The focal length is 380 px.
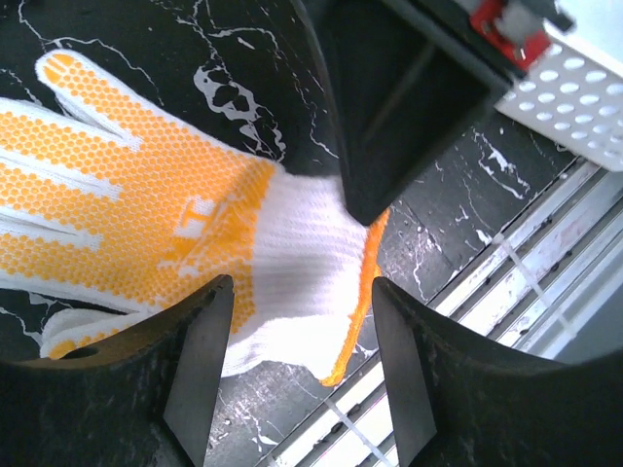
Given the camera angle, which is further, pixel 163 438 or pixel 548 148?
pixel 548 148

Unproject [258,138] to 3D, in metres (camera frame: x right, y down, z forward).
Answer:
(-0.028, -0.059, 0.230)

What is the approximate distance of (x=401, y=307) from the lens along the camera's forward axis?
10.8cm

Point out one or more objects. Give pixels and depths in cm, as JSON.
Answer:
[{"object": "yellow-palmed glove", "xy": [147, 195], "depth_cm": 20.1}]

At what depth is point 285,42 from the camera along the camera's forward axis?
23.6 centimetres

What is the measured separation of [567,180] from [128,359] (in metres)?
0.318

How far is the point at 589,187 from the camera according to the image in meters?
0.286

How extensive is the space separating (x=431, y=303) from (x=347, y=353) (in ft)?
0.250

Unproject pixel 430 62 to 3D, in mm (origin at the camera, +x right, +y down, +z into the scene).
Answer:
(38, -53, 114)

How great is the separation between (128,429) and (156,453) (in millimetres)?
17

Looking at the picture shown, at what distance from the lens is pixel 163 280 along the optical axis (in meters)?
0.198

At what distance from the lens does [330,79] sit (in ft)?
0.433

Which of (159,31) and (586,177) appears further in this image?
(586,177)

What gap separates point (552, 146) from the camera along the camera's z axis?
0.914 ft

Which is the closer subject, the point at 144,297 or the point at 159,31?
the point at 144,297

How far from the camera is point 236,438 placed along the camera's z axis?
221mm

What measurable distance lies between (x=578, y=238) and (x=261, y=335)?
0.806 feet

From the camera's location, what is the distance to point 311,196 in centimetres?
19.8
